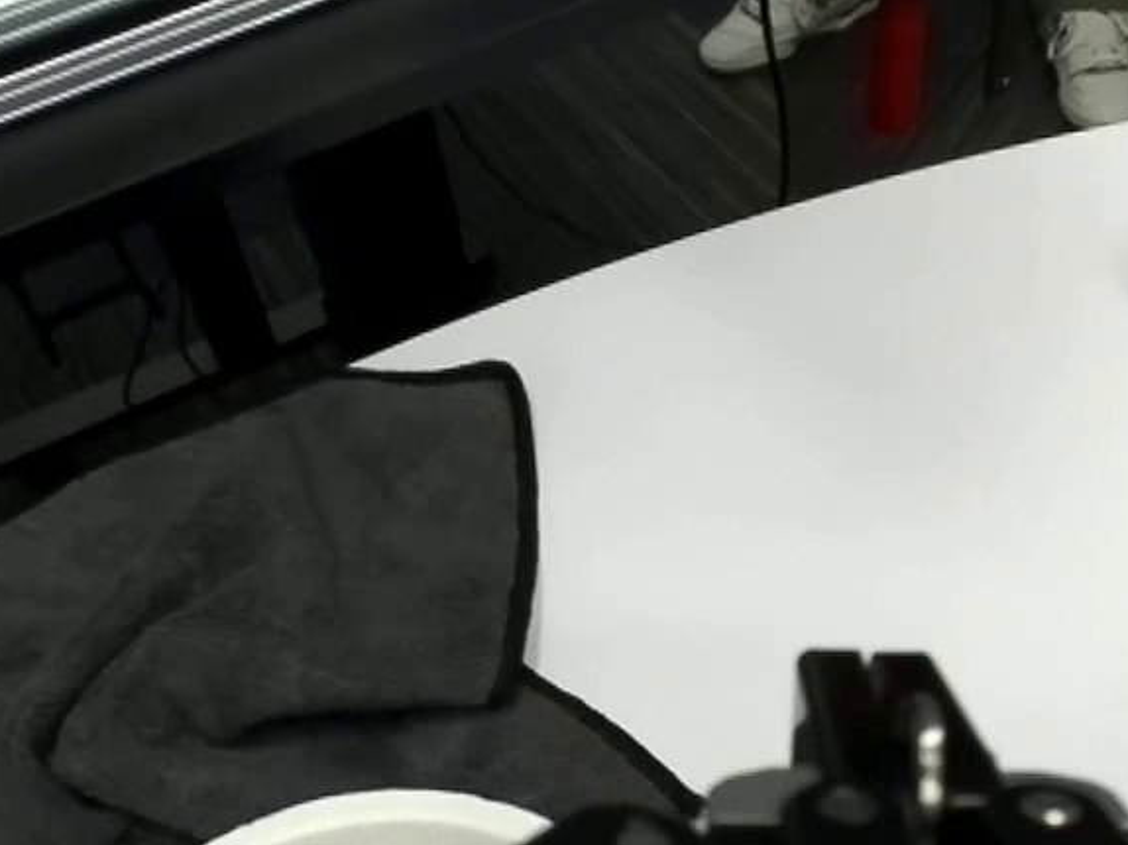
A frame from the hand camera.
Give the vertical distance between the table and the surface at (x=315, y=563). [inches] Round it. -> It's 1 in up.
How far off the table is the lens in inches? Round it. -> The camera is at 13 in.
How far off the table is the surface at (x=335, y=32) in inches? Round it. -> It's 4 in up.
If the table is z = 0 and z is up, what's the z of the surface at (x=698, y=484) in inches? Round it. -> It's 0 in up.
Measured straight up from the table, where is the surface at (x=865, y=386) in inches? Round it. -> It's 0 in up.
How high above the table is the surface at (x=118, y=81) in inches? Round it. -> Its height is 4 in.
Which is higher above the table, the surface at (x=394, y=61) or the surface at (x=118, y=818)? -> It's the surface at (x=394, y=61).
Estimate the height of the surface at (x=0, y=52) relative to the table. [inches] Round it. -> It's 4 in up.
